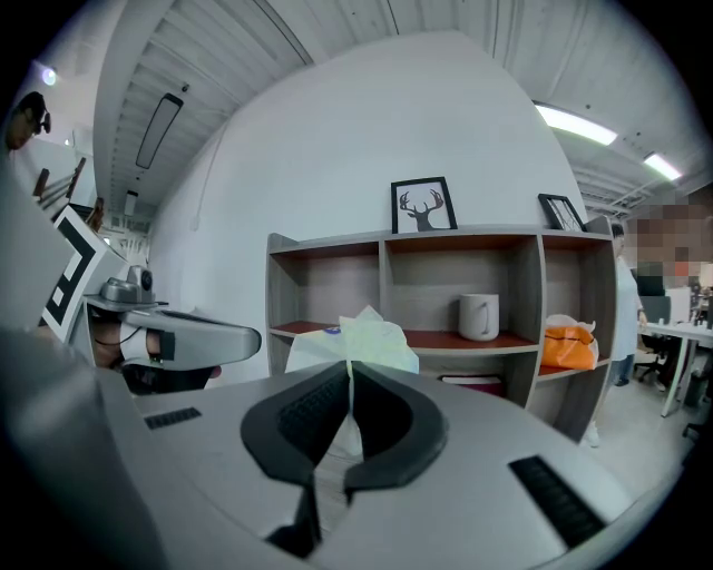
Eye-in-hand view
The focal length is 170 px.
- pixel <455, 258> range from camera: 0.39 m
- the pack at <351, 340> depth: 0.12 m
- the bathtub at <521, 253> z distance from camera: can't see any bathtub
